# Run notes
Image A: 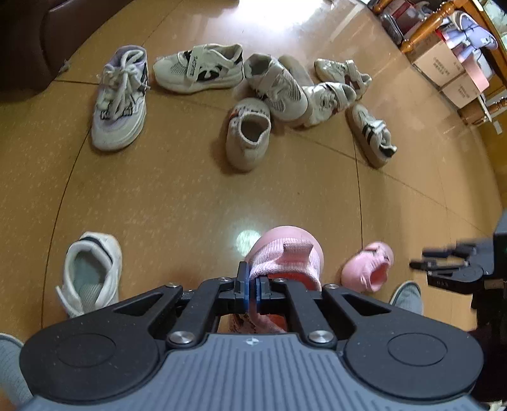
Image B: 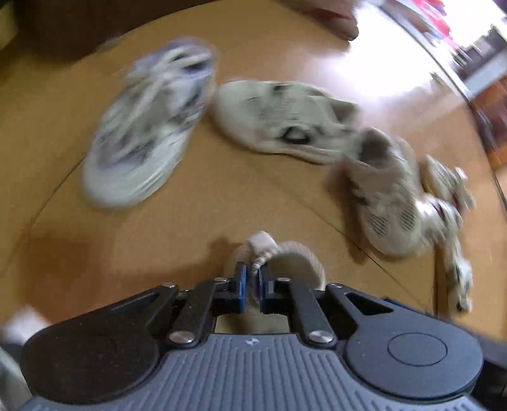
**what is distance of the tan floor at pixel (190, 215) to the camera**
Approximately 0.19 metres.

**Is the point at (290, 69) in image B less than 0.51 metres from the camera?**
Yep

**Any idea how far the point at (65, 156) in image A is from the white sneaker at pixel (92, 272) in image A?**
Straight line: 0.18 metres.

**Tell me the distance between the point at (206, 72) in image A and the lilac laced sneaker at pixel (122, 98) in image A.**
0.14 metres or so.

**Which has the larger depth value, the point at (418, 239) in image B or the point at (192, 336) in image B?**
The point at (418, 239) in image B, by depth.

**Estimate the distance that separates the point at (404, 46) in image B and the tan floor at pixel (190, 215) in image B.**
About 1.24 metres, straight-line.

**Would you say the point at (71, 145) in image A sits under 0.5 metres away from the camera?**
Yep

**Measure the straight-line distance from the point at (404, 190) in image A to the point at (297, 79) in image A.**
The distance is about 0.38 metres.

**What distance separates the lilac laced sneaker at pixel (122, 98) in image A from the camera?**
0.24 metres, roughly.

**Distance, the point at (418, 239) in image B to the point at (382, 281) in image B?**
Approximately 0.08 metres.

